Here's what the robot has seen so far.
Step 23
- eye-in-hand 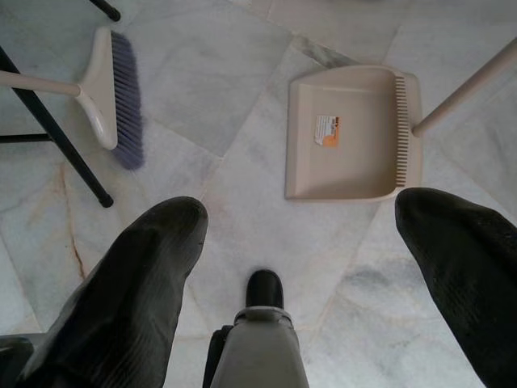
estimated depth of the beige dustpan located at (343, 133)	0.655 m
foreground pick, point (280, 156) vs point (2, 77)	Point (2, 77)
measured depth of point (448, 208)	0.079 m
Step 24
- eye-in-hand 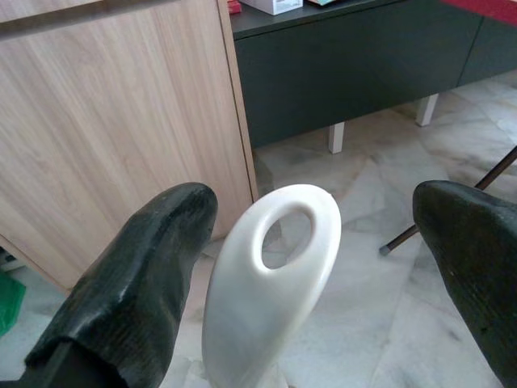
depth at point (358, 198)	1.054 m
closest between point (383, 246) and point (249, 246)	Point (249, 246)
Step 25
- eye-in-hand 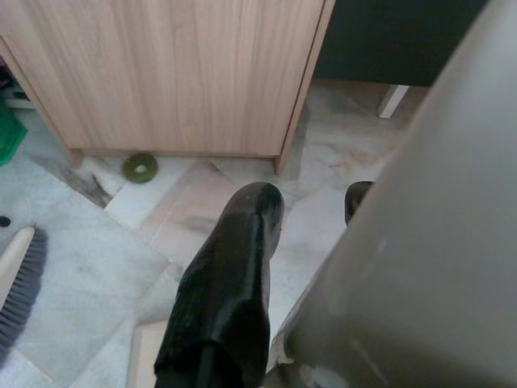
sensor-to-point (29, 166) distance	0.848 m
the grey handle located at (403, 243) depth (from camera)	0.074 m
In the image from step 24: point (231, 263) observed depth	0.085 m
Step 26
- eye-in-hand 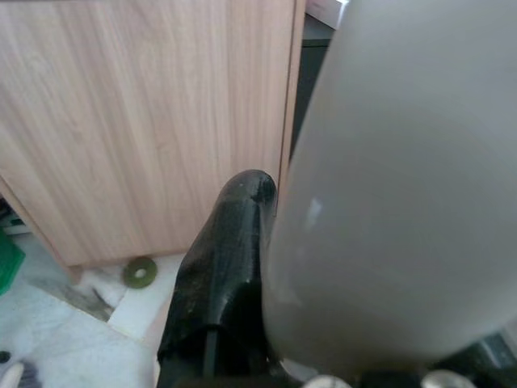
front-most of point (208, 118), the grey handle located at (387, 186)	The grey handle located at (387, 186)
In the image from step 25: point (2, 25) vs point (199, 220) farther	Point (199, 220)
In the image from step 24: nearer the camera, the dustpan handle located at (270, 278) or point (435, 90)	The dustpan handle located at (270, 278)
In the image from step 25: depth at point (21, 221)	0.766 m
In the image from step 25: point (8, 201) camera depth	0.789 m
